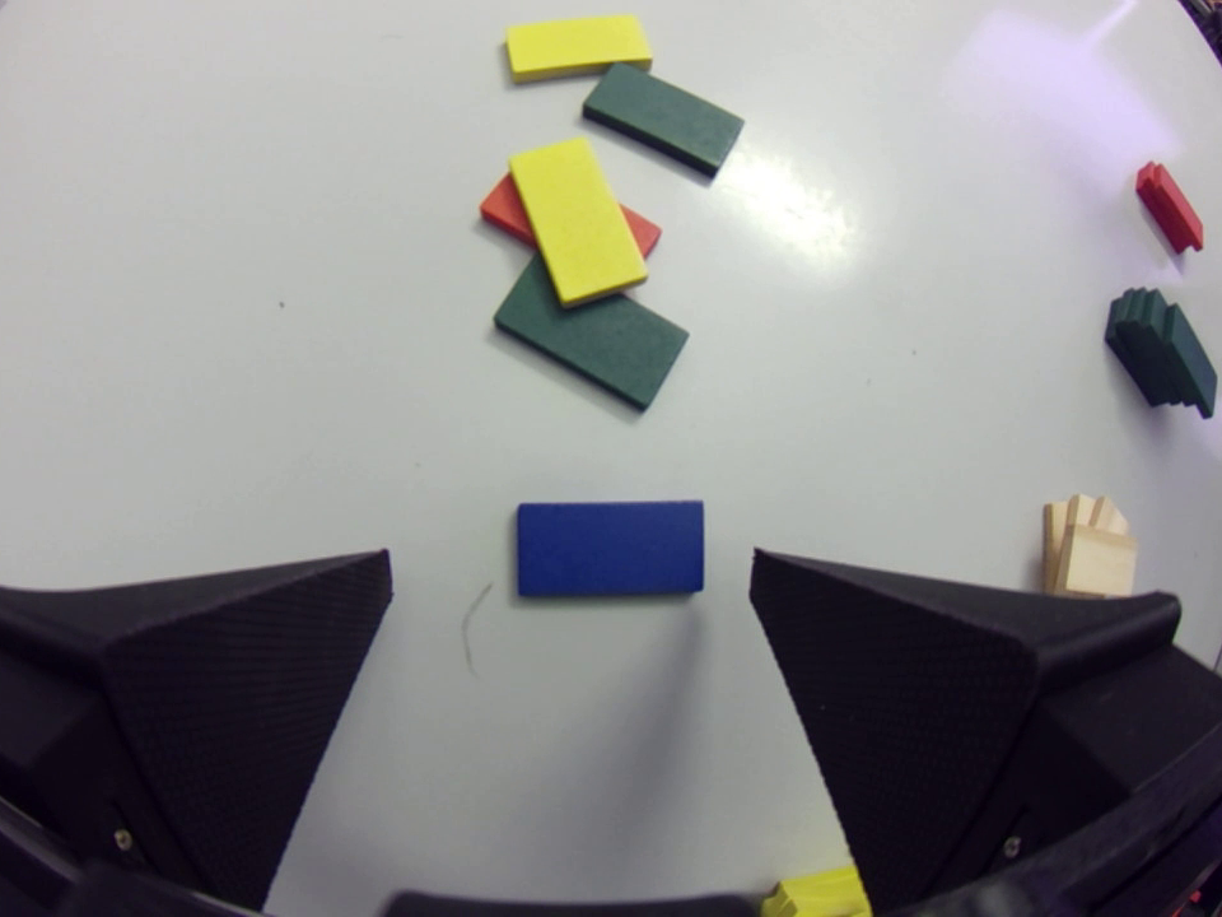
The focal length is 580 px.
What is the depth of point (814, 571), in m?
0.085
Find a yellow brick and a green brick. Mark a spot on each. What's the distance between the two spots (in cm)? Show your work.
Yellow brick: at (577, 220), depth ≈ 13.0 cm
Green brick: at (606, 335), depth ≈ 13.3 cm
Offset across the image ≈ 2.8 cm
Depth offset = 13.3 - 13.0 = 0.3 cm
Total distance = √(offset across the image² + depth offset²) = √(2.8² + 0.3²) = 2.8 cm
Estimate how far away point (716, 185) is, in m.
0.145
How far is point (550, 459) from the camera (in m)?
0.133
